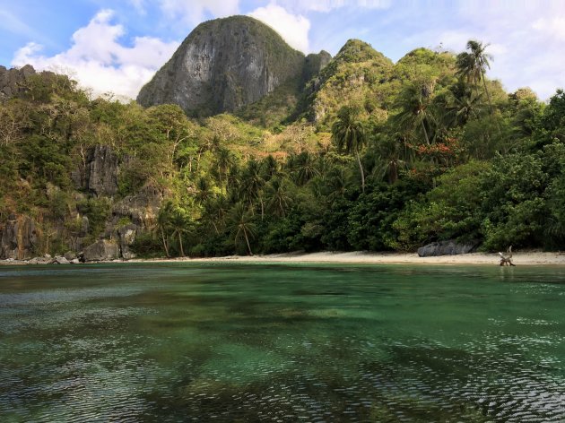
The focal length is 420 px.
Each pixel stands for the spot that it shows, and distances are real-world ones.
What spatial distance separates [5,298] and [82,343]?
35.8 ft

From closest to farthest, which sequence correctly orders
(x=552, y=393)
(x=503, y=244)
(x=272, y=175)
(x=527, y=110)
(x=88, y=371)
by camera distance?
(x=552, y=393) → (x=88, y=371) → (x=503, y=244) → (x=527, y=110) → (x=272, y=175)

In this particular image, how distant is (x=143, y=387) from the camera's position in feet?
16.8

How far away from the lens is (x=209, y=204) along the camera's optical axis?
2562 inches

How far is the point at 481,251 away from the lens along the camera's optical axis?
31.8 metres

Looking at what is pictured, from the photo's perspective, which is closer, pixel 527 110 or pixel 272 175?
pixel 527 110

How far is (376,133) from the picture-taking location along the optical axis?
66.4 meters

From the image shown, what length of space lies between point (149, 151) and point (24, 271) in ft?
134

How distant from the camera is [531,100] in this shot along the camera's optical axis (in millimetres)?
38469

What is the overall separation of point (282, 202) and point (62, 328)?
48.9 m

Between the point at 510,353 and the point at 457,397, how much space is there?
2.41 meters

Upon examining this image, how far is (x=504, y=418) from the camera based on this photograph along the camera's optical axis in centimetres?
394

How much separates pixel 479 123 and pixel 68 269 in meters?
44.2

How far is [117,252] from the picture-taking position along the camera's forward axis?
69750 millimetres

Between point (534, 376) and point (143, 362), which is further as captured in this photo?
point (143, 362)

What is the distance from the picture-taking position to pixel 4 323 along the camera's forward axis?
1019 centimetres

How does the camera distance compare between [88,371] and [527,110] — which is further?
[527,110]

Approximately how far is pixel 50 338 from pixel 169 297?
7003 millimetres

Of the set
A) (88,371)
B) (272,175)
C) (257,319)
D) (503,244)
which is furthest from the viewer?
(272,175)

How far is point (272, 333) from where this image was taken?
8289 mm

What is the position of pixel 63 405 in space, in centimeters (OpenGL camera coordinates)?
(-236, -209, -456)

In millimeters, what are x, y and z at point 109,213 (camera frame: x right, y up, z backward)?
(-29713, -386, -72750)

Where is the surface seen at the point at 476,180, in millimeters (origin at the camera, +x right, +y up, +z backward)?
(15431, 2459, -33594)
